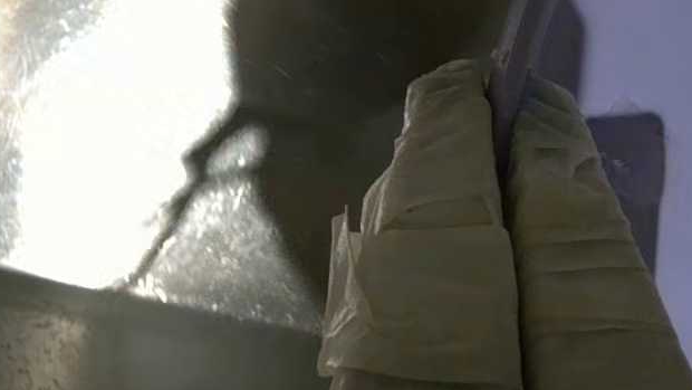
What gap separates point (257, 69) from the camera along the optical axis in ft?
1.198

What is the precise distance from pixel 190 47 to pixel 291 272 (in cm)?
12.4

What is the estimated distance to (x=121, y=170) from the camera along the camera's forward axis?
363mm

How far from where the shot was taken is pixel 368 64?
0.366 m

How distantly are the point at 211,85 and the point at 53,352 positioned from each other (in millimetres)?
146

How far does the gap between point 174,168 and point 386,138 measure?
107mm

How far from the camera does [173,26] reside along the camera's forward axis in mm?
355

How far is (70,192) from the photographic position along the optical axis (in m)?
0.359

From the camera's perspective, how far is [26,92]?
1.143 feet

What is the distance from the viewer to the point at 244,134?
0.371m

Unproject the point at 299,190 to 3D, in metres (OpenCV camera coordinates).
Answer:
(-0.023, -0.003, 0.375)

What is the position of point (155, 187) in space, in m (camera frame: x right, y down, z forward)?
(-0.093, -0.004, 0.367)

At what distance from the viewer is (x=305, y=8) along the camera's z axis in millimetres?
361

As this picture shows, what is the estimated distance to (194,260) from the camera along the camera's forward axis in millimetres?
373

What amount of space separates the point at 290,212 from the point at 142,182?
74 millimetres

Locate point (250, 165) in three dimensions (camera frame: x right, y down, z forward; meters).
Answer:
(-0.047, -0.015, 0.373)

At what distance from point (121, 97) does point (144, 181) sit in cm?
4.2

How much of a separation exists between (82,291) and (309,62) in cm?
15.5
